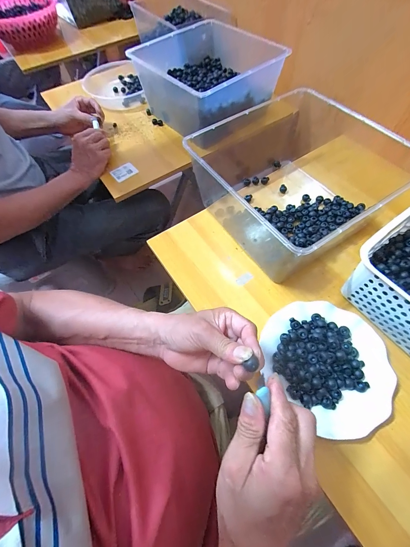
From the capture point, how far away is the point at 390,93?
0.517 m

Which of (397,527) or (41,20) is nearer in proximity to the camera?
(397,527)

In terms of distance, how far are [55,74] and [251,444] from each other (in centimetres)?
141.8

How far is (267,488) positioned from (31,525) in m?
0.163

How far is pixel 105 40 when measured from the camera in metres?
1.070

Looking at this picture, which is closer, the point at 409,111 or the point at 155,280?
the point at 409,111

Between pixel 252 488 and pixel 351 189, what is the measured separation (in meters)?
0.646

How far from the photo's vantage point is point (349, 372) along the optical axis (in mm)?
350

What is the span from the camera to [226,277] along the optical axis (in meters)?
0.456

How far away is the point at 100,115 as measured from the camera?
638 mm

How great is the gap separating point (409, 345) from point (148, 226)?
0.639 m

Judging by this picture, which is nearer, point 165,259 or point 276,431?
point 276,431

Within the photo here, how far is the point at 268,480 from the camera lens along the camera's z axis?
0.605 feet

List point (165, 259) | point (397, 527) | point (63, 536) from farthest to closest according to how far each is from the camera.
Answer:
point (165, 259)
point (397, 527)
point (63, 536)

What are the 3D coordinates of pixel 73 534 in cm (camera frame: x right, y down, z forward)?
(-9.3, 18.4, 17.2)

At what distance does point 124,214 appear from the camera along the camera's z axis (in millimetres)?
668

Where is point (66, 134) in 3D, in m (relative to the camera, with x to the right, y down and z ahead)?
(-0.389, -0.388, 0.682)

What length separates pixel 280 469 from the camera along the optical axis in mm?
184

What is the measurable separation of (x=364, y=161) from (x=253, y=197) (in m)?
0.306

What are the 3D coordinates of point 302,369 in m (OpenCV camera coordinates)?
(0.138, 0.135, 0.345)

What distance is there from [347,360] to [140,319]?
0.303m

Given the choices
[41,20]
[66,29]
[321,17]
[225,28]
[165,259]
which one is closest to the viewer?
[165,259]

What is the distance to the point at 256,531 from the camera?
0.185 m
